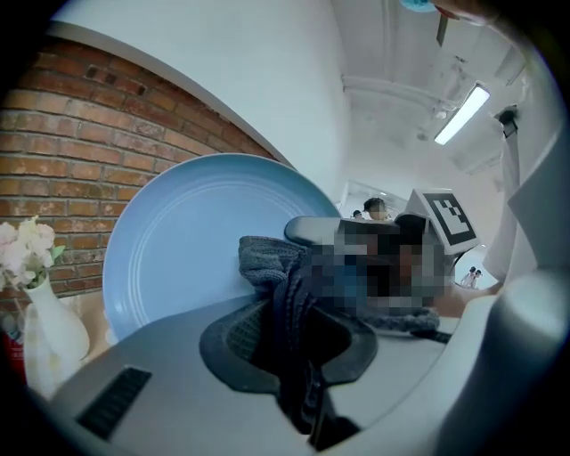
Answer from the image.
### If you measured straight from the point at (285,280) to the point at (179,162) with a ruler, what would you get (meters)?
roughly 0.637 metres

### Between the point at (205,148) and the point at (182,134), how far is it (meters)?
roughly 0.125 metres

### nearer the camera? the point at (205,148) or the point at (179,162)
the point at (179,162)

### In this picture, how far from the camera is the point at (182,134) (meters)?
roughly 0.398 metres

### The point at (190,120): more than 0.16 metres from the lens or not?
yep

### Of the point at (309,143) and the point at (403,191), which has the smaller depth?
the point at (309,143)

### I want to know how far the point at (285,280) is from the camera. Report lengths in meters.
roughly 0.096 metres

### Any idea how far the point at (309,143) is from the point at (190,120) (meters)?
roughly 0.965 metres

